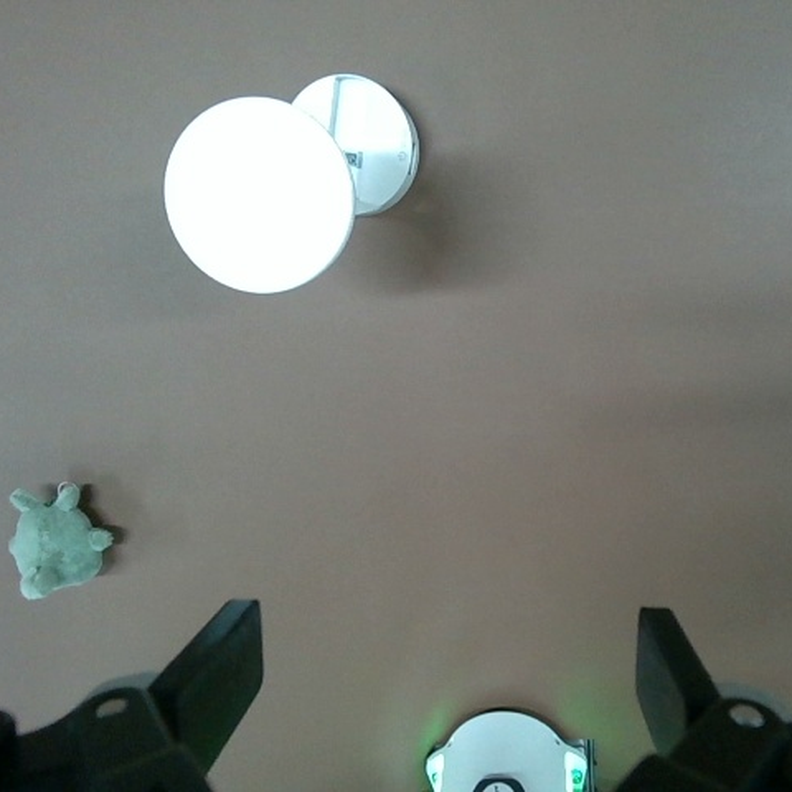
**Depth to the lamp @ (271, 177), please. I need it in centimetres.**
39.2

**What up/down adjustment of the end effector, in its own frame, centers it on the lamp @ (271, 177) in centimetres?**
up 18.0

